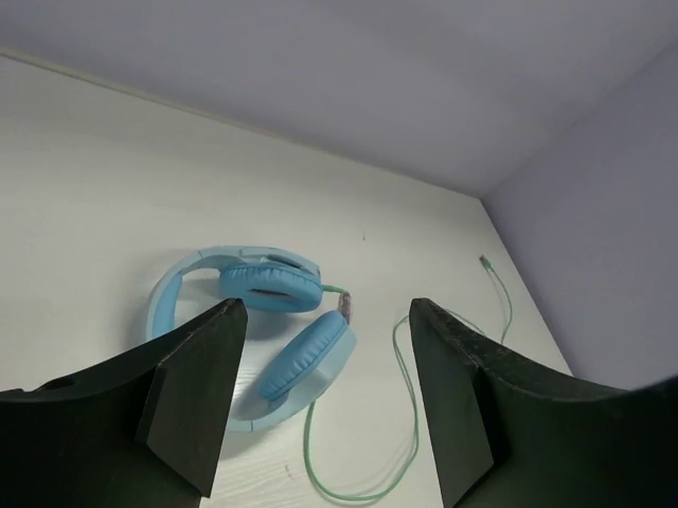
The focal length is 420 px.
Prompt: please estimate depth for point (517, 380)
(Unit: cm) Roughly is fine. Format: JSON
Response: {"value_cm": 7}

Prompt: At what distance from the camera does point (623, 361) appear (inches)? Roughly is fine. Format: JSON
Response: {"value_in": 31}

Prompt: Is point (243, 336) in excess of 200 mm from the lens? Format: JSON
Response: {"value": false}

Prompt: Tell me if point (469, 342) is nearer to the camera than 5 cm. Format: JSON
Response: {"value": false}

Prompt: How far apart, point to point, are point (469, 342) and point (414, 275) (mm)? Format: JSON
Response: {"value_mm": 610}

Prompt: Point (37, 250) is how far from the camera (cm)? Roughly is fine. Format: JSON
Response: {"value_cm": 39}

